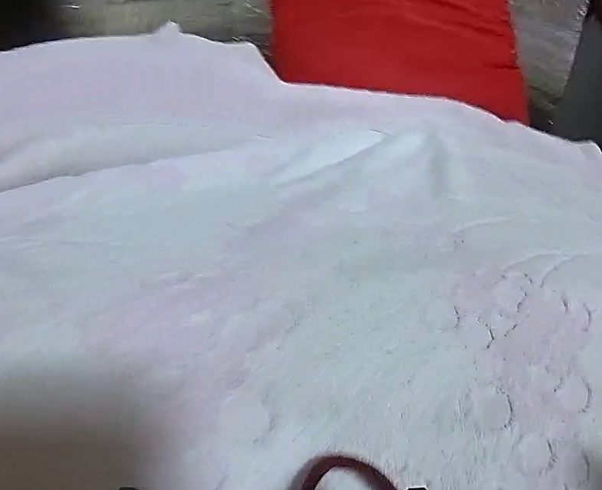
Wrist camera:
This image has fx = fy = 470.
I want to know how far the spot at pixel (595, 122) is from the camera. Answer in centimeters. around 89.4 centimeters
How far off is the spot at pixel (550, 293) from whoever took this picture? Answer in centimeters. around 24.2 centimeters
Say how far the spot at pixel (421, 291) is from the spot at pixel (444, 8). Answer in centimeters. around 59.7 centimeters
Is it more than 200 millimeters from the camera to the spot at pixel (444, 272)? yes
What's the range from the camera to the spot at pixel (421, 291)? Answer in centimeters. around 22.9 centimeters
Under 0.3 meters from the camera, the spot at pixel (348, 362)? yes
